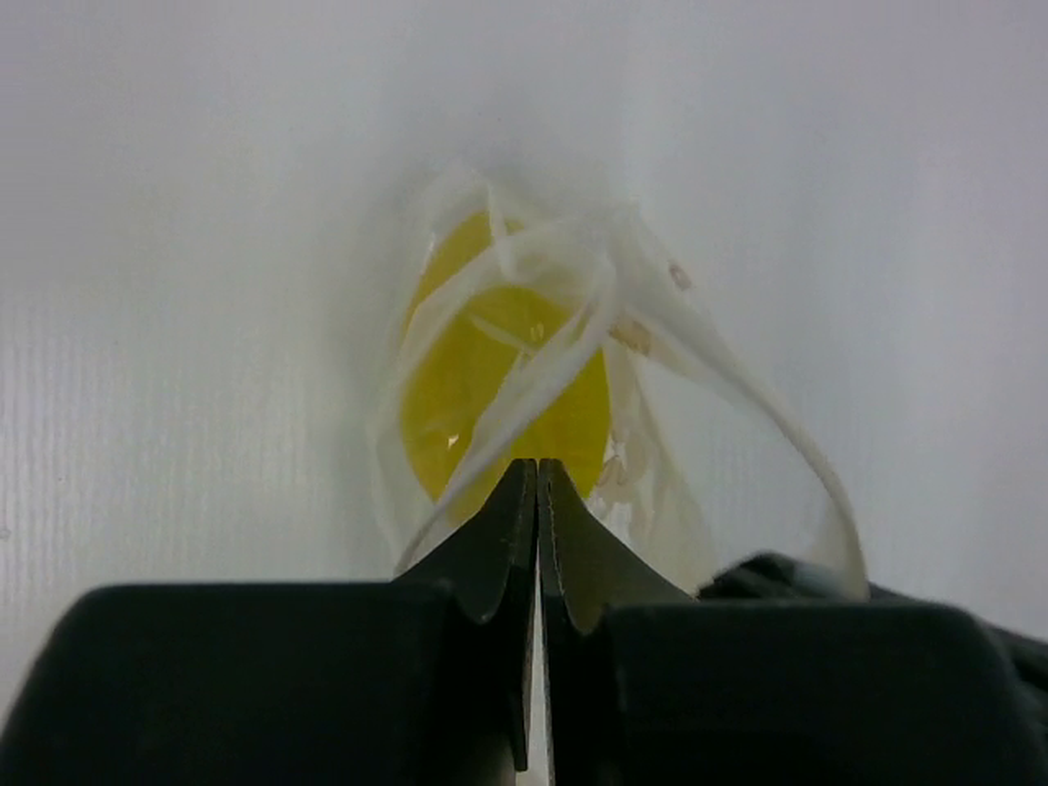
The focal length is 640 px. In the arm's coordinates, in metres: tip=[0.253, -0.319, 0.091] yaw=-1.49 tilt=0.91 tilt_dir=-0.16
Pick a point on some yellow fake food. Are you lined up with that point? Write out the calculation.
Yellow fake food: at (503, 323)
Spot straight below the gripper: (484, 453)
Gap right in the image: about 0.006 m
Gap up in the image: about 0.042 m
Image right, in the arm's axes = (cos(yaw), sin(yaw)) = (cos(-1.49), sin(-1.49)) = (0.081, -0.997)
Image up, in the arm's axes = (-sin(yaw), cos(yaw)) = (0.997, 0.081)
Move = gap right * image right + gap up * image up = 0.006 * (0.081, -0.997) + 0.042 * (0.997, 0.081) = (0.042, -0.003) m
Goal = tip + move = (0.253, -0.319) + (0.042, -0.003) = (0.295, -0.322) m
Length of the move = sqrt(0.042^2 + (-0.003)^2) = 0.042 m
Lined up (within 0.02 m)? 0.042 >= 0.02, so no
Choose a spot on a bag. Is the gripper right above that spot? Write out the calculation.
Bag: at (544, 326)
Spot straight below the gripper: (484, 453)
Gap right in the image: about 0.018 m
Gap up in the image: about 0.041 m
Image right, in the arm's axes = (cos(yaw), sin(yaw)) = (cos(-1.49), sin(-1.49)) = (0.081, -0.997)
Image up, in the arm's axes = (-sin(yaw), cos(yaw)) = (0.997, 0.081)
Move = gap right * image right + gap up * image up = 0.018 * (0.081, -0.997) + 0.041 * (0.997, 0.081) = (0.042, -0.015) m
Goal = tip + move = (0.253, -0.319) + (0.042, -0.015) = (0.295, -0.334) m
Length of the move = sqrt(0.042^2 + (-0.015)^2) = 0.045 m
Lined up (within 0.02 m)? 0.045 >= 0.02, so no
